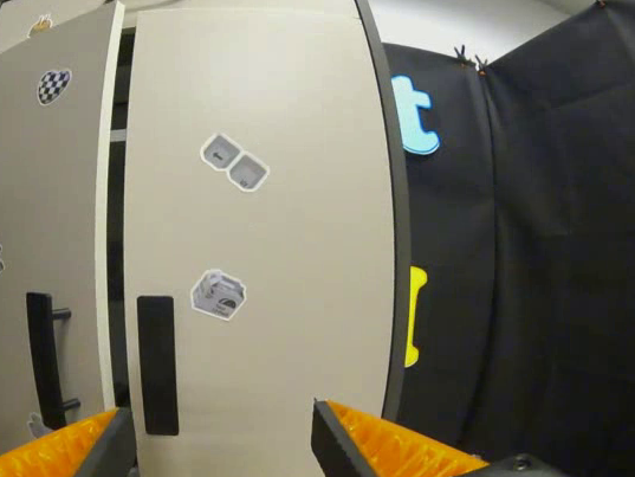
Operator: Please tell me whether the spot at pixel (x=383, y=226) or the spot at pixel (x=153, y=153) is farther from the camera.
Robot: the spot at pixel (x=383, y=226)
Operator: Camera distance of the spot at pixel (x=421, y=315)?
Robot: 102.5cm
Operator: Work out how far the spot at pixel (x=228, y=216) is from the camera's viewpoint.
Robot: 31.9cm
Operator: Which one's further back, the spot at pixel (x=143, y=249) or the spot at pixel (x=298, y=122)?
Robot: the spot at pixel (x=298, y=122)
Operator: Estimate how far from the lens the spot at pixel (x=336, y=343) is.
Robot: 33.8cm
